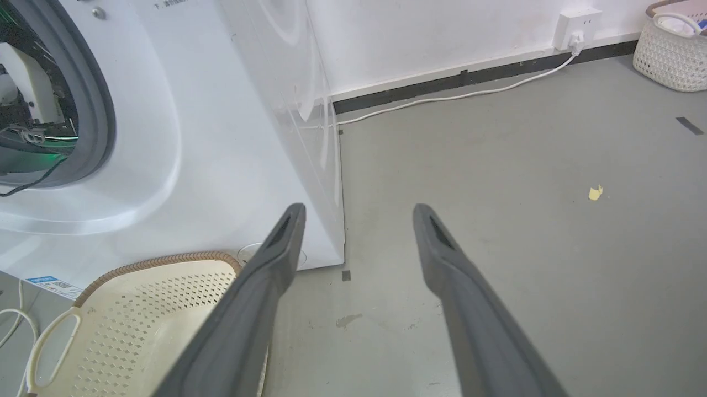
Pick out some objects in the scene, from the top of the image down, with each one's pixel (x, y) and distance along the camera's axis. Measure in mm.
1. white wall socket: [587, 20], 672 mm
2. white power plug: [577, 42], 692 mm
3. white power cord: [577, 43], 694 mm
4. white washing machine: [179, 126], 260 mm
5. beige plastic basket: [135, 321], 481 mm

